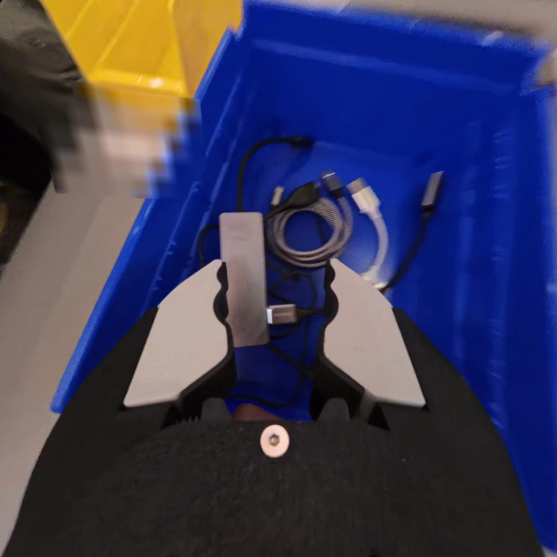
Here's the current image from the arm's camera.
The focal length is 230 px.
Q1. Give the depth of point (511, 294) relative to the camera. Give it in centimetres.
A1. 13.3 centimetres, roughly.

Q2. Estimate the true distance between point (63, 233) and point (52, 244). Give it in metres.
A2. I'd say 0.014 metres.

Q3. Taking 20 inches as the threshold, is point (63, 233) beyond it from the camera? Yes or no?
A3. No

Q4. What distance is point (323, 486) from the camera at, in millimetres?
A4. Maybe 43 millimetres.

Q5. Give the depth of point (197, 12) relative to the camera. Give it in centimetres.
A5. Looks like 19.9 centimetres.

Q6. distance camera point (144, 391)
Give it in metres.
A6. That's 0.062 metres.

